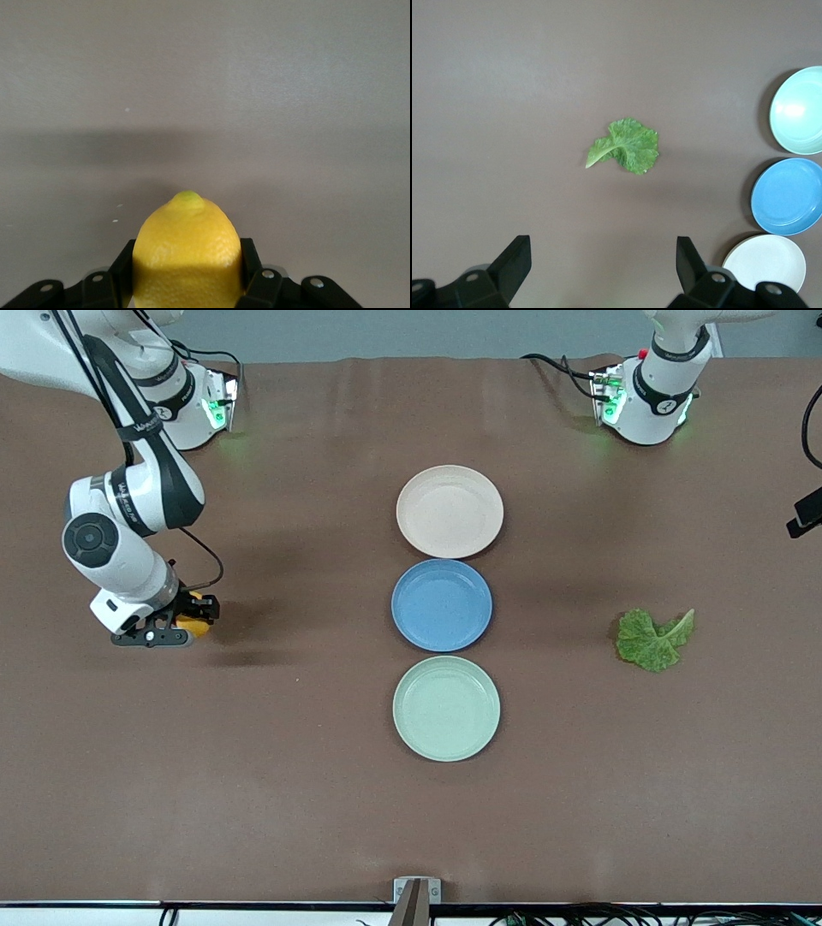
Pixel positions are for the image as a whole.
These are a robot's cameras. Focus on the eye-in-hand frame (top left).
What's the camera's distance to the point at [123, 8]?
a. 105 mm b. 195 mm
b
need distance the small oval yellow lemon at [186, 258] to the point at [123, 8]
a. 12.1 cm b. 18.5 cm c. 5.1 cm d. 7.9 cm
b
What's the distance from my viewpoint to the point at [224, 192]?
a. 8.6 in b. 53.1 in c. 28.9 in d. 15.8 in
a
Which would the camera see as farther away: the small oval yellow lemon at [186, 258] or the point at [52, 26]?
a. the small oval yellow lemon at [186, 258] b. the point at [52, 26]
b
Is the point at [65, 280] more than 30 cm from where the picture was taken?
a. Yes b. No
b
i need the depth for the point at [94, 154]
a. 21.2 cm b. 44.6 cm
a
